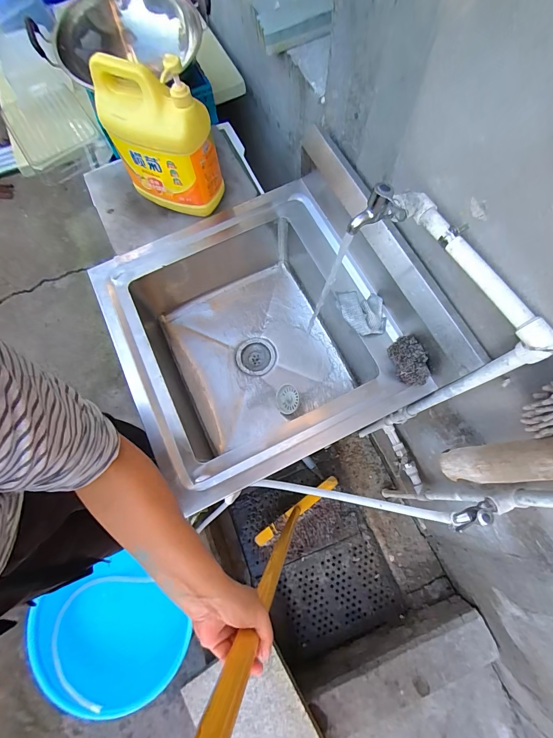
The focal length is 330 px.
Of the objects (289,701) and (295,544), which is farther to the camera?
(295,544)

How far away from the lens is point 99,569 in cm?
119.1

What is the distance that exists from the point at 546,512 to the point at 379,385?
364mm

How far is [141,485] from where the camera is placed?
0.367 meters

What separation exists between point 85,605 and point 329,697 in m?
0.869

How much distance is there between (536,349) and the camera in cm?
42.0

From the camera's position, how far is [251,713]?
37.65 inches

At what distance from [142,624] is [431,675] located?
0.952 m

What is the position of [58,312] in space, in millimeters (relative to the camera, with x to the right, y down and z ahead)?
(-1001, -259, 1503)

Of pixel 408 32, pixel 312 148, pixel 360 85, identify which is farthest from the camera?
pixel 312 148

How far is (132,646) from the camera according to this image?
1.103 metres

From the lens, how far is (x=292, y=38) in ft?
2.394

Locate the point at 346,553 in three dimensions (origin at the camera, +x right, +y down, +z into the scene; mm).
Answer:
(270, 714, 1269)

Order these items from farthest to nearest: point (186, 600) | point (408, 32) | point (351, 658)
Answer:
point (351, 658) → point (408, 32) → point (186, 600)

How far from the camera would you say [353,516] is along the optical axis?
1.302 metres

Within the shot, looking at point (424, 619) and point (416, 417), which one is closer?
point (416, 417)

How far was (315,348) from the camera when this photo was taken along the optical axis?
883mm

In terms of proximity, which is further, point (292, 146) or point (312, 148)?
point (292, 146)

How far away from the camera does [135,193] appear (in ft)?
2.615

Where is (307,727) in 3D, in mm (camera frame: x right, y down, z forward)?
(89, 1033, 946)

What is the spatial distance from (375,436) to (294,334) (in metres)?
0.627

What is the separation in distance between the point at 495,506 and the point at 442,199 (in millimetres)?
536

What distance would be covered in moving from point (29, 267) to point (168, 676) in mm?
1812
